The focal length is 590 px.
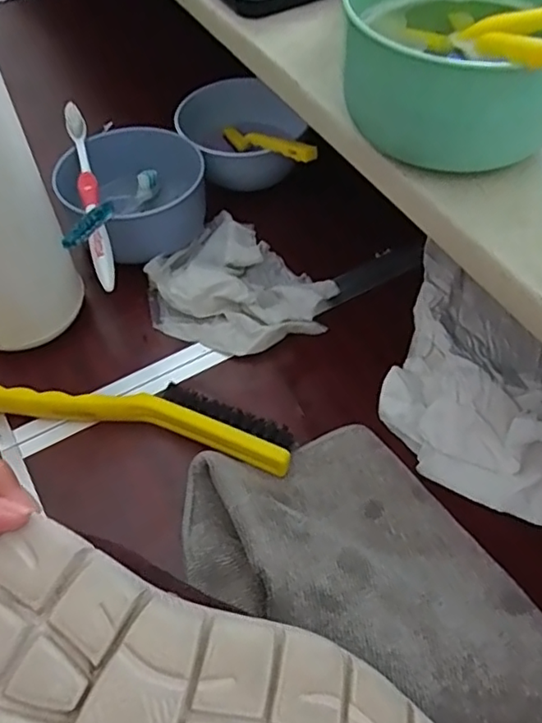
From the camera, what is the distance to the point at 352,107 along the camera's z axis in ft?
0.925

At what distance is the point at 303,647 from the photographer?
0.712 feet

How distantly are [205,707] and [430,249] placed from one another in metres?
0.324

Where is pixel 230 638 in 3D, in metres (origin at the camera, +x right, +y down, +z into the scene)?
(-0.015, 0.102, 0.214)

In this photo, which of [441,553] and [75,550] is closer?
[75,550]

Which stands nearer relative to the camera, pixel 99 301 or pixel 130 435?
pixel 130 435

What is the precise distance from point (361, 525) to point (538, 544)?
0.106 meters

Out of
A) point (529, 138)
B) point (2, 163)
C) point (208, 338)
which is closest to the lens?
point (529, 138)

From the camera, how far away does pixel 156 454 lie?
365 mm

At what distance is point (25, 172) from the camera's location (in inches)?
12.19

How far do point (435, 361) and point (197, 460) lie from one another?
166 millimetres

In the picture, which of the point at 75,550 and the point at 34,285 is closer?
the point at 75,550

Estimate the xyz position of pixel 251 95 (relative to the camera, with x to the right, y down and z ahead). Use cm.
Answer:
(-1.7, -23.5, 52.5)

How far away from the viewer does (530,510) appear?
336mm

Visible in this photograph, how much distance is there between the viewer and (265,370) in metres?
0.400

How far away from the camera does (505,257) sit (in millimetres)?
246

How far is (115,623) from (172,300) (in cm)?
24.4

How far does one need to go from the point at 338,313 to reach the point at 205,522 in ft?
0.587

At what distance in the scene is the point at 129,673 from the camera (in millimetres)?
204

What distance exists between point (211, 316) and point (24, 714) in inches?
10.56

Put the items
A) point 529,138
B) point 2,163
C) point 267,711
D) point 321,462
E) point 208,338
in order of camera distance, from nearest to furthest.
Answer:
1. point 267,711
2. point 529,138
3. point 2,163
4. point 321,462
5. point 208,338

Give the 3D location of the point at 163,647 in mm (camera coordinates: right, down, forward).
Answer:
(-38, 102, 207)

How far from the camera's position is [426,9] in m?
0.293
